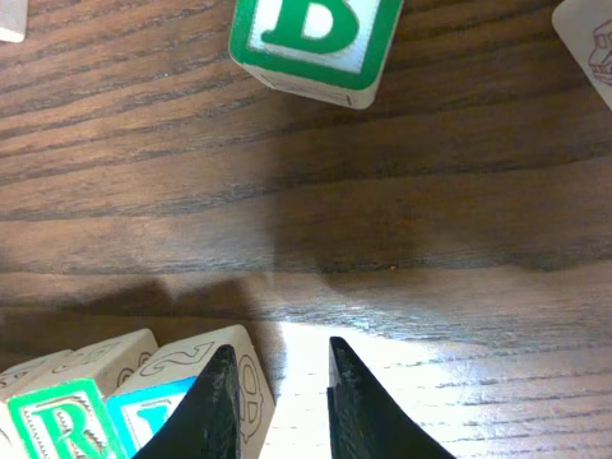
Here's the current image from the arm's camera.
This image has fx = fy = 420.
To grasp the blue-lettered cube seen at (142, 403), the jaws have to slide left.
